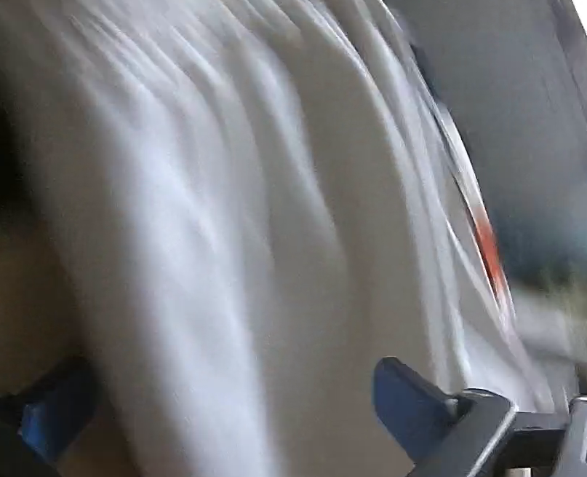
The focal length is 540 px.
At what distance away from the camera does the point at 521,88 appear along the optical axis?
1560 mm

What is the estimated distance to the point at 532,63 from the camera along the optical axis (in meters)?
1.526

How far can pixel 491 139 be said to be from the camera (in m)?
1.630

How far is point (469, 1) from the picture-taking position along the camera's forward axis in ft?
5.064

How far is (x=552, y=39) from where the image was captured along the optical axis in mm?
1482

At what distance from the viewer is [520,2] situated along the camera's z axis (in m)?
1.482

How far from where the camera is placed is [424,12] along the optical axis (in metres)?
1.613

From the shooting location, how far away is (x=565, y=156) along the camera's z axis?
1566mm

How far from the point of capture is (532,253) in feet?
5.190
